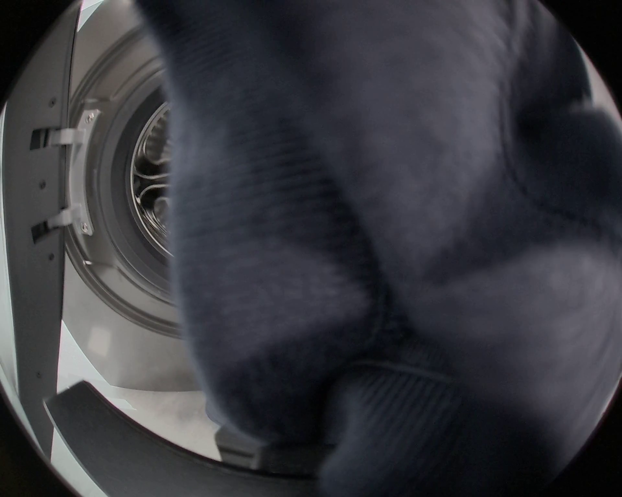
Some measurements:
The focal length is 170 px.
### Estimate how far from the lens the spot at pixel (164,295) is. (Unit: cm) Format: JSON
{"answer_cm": 17.1}

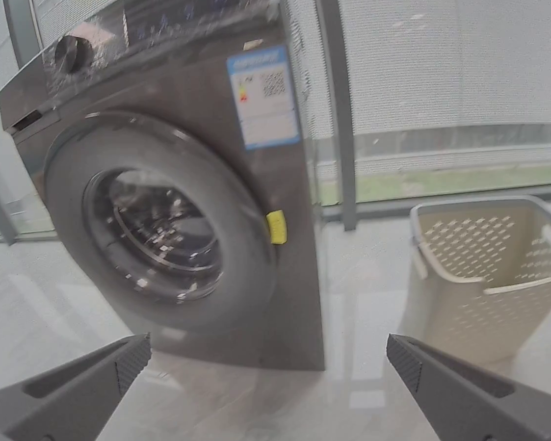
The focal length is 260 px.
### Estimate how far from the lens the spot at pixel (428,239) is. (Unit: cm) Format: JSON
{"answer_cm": 60.0}

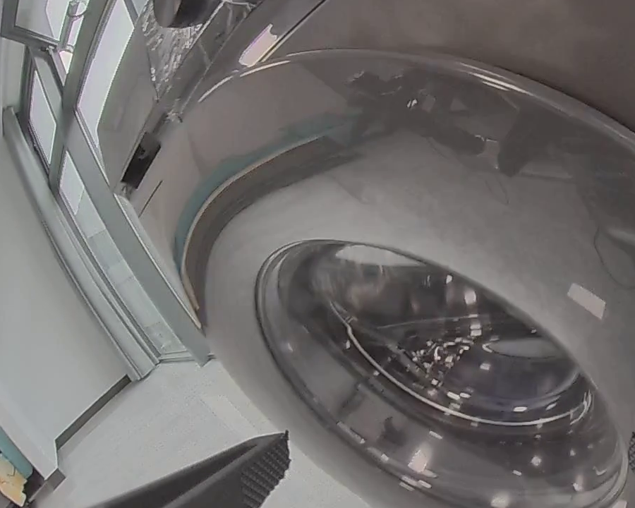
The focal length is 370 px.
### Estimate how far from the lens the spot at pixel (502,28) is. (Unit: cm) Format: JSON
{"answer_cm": 11.6}

